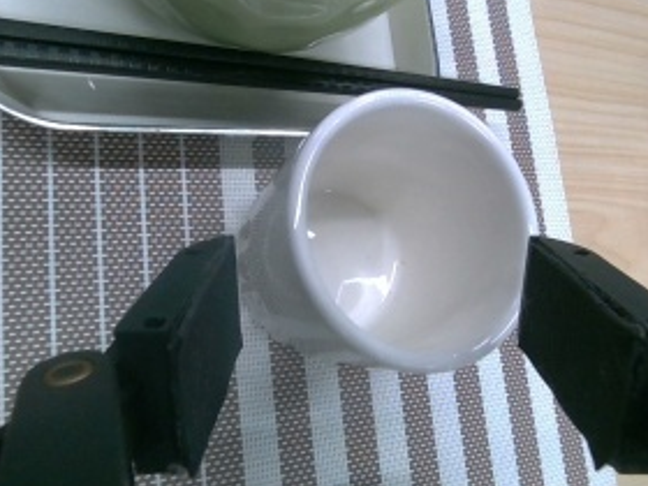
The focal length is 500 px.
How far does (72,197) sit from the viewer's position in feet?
0.493

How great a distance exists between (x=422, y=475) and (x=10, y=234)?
153 mm

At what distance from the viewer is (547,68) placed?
0.231 metres

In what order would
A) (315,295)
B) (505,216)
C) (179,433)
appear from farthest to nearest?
(505,216) > (315,295) > (179,433)

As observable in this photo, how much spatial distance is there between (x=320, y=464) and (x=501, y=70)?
0.584 feet

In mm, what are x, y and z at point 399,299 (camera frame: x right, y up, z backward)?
(26, -19, -173)

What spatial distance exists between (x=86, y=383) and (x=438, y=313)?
101 millimetres

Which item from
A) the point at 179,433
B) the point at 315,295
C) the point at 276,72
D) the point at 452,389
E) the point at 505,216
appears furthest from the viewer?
the point at 452,389

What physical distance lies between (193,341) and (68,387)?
1.8 centimetres

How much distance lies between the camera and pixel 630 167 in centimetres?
24.0

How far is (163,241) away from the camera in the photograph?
157 millimetres

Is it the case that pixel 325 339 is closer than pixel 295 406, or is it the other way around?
pixel 325 339

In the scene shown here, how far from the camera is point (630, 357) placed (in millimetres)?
70

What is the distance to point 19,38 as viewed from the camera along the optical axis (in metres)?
0.128

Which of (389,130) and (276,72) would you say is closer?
(389,130)

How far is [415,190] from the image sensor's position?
0.156 m

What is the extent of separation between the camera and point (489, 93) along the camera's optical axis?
181mm

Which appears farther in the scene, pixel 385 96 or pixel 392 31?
pixel 392 31

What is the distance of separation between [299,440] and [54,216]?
102 mm

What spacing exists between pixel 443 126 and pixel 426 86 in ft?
0.182

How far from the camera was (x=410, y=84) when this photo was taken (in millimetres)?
170

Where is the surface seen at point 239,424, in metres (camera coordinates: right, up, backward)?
(-0.026, -0.057, -0.157)

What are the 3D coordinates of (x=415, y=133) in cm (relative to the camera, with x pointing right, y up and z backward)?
(2.4, 2.8, -12.9)
